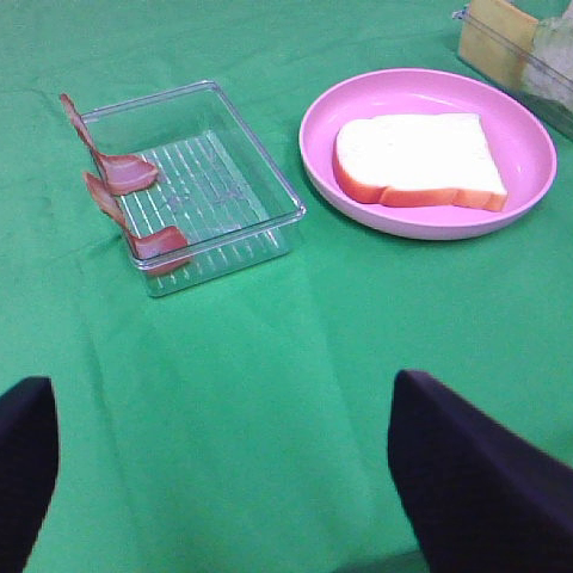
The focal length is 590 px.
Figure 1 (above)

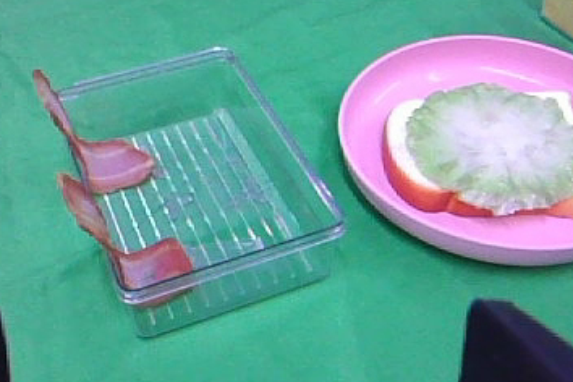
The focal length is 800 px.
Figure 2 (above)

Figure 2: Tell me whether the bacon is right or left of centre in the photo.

left

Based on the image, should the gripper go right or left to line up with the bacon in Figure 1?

left

